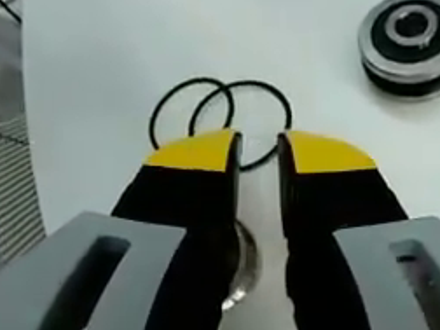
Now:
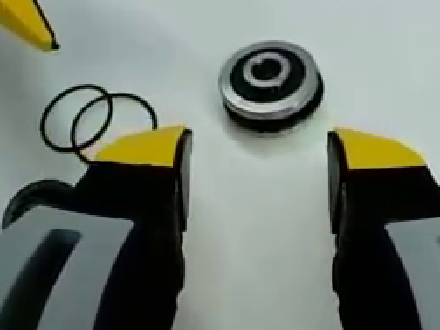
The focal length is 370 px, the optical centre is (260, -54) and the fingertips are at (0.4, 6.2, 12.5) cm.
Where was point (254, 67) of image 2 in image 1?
[397, 23]
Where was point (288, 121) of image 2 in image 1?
[438, 82]
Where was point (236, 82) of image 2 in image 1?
[378, 42]
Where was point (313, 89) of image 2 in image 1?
out of view
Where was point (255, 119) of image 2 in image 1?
[403, 82]
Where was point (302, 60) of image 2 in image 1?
out of view
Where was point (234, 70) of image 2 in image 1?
[375, 29]
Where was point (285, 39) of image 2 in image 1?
out of view
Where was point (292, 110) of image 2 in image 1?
out of view
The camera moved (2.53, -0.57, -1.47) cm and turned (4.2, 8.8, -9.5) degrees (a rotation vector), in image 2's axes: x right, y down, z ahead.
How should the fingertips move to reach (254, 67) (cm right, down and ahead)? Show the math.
In image 1: (397, 23)
Lens distortion: too large to triangulate
Estimated depth ≈ 15.1 cm
Right of the camera ≈ -0.3 cm
Down from the camera ≈ 5.1 cm
Offset = (right, down, depth) − fingertips = (-0.3, 5.1, 15.1) − (0.4, 6.2, 12.5) = (-0.7, -1.1, 2.6) cm
Would the fingertips close on that exact spot? no
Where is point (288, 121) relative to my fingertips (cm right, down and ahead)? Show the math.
In image 1: (438, 82)
Lens distortion: too large to triangulate
Estimated depth ≈ 13.5 cm
Right of the camera ≈ 1.1 cm
Down from the camera ≈ 6.9 cm
Offset = (right, down, depth) − fingertips = (1.1, 6.9, 13.5) − (0.4, 6.2, 12.5) = (0.7, 0.7, 1.0) cm
Would the fingertips close on that exact spot? maybe
